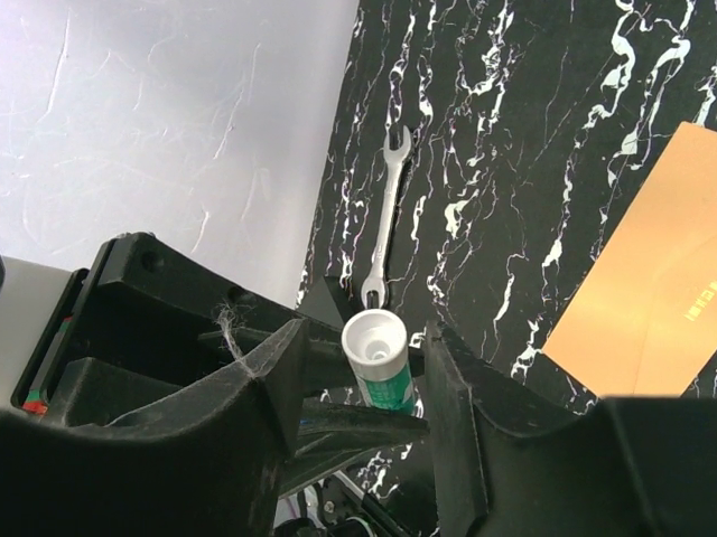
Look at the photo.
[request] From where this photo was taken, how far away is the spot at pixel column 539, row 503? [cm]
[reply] around 5.1 cm
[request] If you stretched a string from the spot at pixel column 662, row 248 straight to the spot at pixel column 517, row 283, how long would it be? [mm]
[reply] around 132 mm
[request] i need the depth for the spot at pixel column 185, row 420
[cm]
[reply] around 7.5 cm
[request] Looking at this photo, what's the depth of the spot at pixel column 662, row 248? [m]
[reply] around 0.359 m
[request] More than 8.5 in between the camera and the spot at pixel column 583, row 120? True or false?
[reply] true
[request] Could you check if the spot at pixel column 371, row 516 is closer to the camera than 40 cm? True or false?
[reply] false
